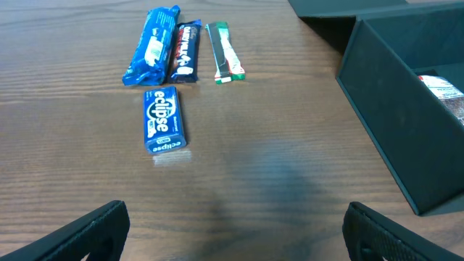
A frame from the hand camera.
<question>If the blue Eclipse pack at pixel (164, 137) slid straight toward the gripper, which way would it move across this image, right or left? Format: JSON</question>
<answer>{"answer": "right"}</answer>
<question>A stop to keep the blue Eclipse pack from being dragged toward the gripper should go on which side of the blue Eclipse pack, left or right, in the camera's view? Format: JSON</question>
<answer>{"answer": "right"}</answer>
